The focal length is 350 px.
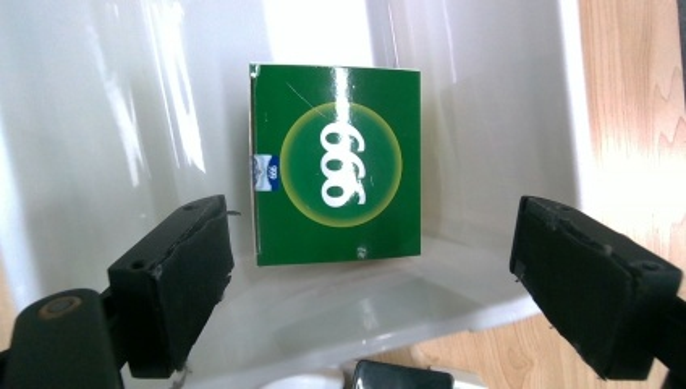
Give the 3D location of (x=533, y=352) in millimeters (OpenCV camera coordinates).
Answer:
(148, 123, 271)

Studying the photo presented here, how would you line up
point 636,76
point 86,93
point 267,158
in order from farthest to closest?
point 636,76
point 86,93
point 267,158

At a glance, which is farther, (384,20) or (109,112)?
(384,20)

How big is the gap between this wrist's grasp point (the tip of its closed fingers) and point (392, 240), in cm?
4.9

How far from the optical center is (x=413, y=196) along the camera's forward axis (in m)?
0.16

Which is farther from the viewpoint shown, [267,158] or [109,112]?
[109,112]

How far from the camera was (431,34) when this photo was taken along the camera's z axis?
238 millimetres

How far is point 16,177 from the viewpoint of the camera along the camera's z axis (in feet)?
0.65

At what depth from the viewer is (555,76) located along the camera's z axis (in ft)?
0.86

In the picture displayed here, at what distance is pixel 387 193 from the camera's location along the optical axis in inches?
6.15

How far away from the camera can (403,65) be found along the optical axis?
9.26 inches

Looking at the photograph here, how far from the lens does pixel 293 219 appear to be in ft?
0.49

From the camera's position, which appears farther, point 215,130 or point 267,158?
point 215,130

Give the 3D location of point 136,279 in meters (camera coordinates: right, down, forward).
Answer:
(-0.034, 0.014, 0.057)

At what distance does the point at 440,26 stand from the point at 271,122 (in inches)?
6.31

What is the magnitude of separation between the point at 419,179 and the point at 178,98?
0.500ft

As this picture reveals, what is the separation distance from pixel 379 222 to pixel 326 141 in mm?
42

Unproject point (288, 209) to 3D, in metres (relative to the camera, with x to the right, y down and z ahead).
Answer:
(-0.023, 0.007, 0.149)

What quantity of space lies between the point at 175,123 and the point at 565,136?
0.905 ft

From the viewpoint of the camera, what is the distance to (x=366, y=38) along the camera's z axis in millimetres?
231

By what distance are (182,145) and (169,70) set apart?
4.5cm

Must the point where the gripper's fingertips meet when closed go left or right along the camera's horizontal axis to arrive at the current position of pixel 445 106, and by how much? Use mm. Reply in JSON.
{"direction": "right", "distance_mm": 63}

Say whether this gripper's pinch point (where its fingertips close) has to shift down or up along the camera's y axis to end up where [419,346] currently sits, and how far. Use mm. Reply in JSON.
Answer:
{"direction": "down", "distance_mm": 103}

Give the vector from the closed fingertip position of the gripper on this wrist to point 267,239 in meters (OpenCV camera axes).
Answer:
(-0.040, 0.012, 0.036)

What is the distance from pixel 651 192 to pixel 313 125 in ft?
0.98

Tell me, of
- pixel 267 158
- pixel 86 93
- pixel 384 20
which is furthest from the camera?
pixel 384 20

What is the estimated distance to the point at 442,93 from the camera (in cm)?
24.3
